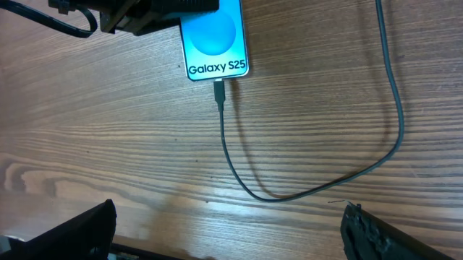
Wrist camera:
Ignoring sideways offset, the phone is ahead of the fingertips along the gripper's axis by 20.6 cm.
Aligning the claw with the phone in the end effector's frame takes 1.9 cm to the left and 6.4 cm up.
